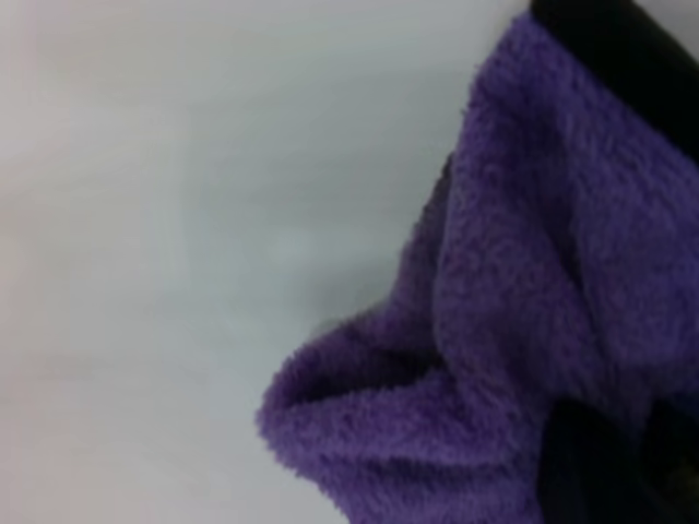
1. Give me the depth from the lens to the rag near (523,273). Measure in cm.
12
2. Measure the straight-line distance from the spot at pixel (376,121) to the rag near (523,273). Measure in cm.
4
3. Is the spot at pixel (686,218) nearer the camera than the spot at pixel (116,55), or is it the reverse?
spot at pixel (686,218)
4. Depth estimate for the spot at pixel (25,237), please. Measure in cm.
15
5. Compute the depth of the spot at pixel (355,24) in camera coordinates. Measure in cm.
13
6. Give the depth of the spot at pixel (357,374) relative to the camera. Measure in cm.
13
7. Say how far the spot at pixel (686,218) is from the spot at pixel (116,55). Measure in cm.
12
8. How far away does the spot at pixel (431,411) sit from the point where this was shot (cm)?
12
